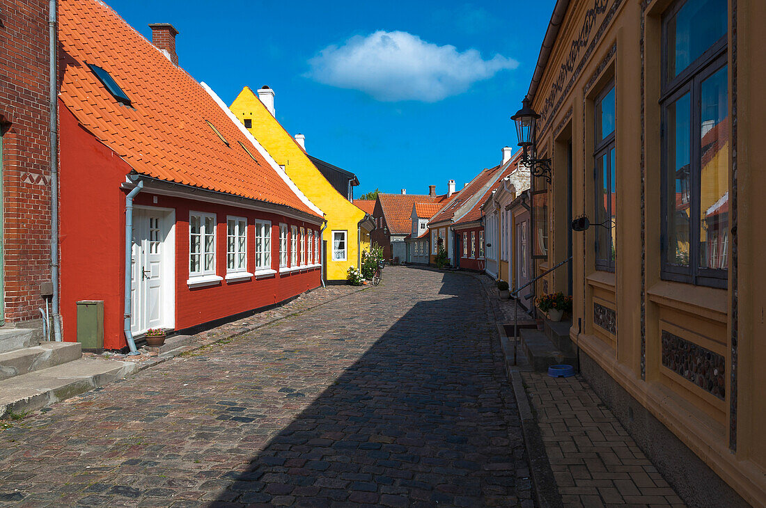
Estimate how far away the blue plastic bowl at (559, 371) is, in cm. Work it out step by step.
Edge pixels: (547, 371), (574, 370)
Actual span ≈ 32.1 cm
Apparent span = sqrt((574 - 547)^2 + (371 - 370)^2) = 27 px
Focal length ≈ 570 px
Depth = focal length * actual span / apparent span = 570 * 32.1 / 27 = 677.7 cm
